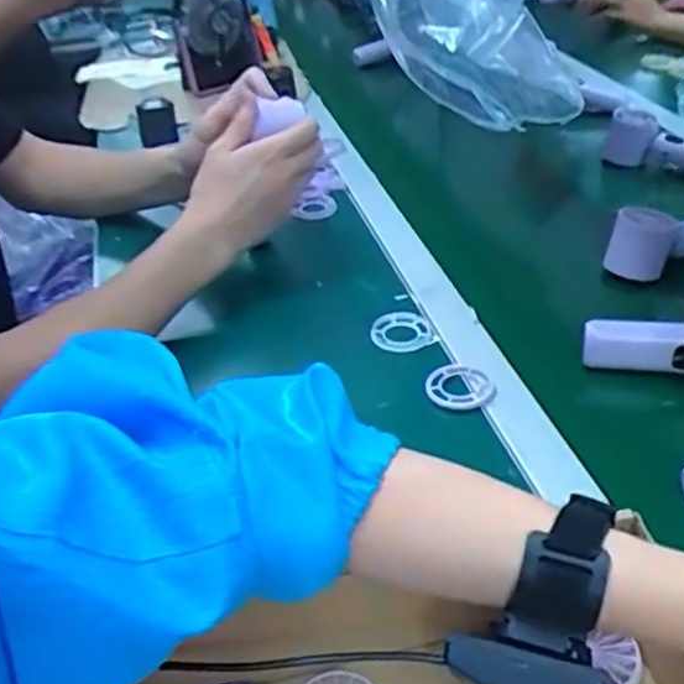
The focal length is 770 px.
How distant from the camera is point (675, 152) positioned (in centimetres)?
94.4

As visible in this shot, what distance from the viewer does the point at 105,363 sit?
0.333m

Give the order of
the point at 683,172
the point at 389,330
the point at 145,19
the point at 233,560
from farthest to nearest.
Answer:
1. the point at 145,19
2. the point at 683,172
3. the point at 389,330
4. the point at 233,560

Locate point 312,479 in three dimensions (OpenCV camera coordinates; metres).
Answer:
(-0.013, 0.059, 0.330)

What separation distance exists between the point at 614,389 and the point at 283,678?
1.214 ft

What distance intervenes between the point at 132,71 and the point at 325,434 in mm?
1100

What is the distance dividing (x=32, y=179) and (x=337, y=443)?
655 millimetres

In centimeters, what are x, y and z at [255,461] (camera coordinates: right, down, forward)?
(-3.7, 5.1, 32.9)

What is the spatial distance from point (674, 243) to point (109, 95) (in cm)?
79.6

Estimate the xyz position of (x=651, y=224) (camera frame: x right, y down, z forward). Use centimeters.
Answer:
(28.9, -11.0, 72.4)

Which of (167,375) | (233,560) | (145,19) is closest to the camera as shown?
(233,560)

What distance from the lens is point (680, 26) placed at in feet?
4.511

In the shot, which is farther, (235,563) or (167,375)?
(167,375)

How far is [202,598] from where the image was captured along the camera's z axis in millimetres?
288

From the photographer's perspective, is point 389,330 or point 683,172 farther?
point 683,172

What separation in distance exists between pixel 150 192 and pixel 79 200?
104mm

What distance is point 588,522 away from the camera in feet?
1.104

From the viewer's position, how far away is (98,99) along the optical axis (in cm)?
111.5

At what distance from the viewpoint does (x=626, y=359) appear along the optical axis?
61.6cm

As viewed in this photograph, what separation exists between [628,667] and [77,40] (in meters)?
1.666

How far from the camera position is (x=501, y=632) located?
34.5cm

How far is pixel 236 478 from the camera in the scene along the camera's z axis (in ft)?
0.994

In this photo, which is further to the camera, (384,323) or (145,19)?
(145,19)
